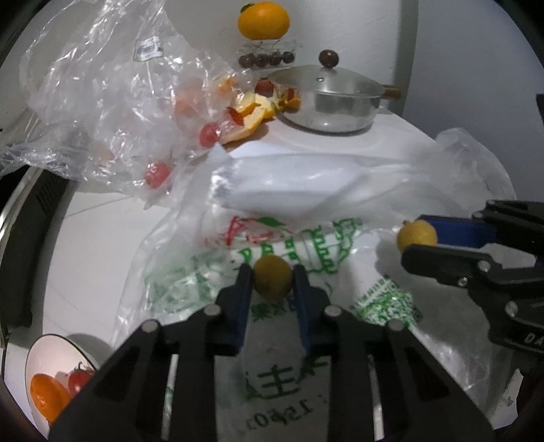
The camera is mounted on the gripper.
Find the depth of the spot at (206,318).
7.3 cm.
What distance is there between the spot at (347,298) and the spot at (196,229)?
10.7 cm.
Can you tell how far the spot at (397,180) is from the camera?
18.9 cm.
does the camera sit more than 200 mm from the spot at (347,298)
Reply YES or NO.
NO.
